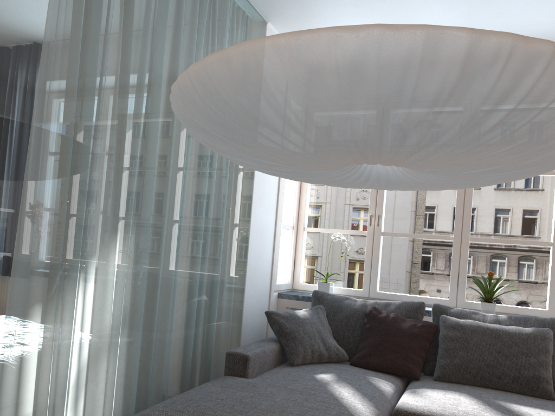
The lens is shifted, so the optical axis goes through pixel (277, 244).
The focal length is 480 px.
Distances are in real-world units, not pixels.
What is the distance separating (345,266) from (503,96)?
203ft

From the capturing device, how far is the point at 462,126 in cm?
116

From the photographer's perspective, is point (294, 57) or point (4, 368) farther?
point (4, 368)

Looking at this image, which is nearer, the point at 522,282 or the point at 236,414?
the point at 236,414

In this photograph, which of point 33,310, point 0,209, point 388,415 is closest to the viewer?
point 0,209

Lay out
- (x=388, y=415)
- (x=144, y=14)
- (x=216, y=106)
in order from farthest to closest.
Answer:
(x=388, y=415)
(x=144, y=14)
(x=216, y=106)

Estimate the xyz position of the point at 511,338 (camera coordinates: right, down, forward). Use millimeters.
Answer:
(1417, 574, 2903)

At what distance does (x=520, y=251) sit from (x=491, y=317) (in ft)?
181

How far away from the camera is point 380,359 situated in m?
3.06

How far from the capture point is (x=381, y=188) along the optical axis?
1.99 meters

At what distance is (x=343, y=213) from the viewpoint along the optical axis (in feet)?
207

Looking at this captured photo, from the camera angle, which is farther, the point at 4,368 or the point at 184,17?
the point at 184,17

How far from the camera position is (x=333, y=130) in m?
1.25

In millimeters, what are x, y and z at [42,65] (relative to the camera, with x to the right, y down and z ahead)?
(-859, -650, 1748)

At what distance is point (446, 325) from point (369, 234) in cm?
118

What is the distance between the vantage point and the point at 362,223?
2430 inches

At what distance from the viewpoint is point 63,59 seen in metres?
1.83

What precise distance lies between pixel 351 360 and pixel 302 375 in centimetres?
51

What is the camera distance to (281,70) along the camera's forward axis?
1110 millimetres

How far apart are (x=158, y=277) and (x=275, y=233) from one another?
1.51 metres

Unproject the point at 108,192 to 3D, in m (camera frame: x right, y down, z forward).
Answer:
(-0.74, -0.23, 2.10)

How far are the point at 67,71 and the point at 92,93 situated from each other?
14 centimetres

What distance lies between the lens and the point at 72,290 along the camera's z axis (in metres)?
1.95
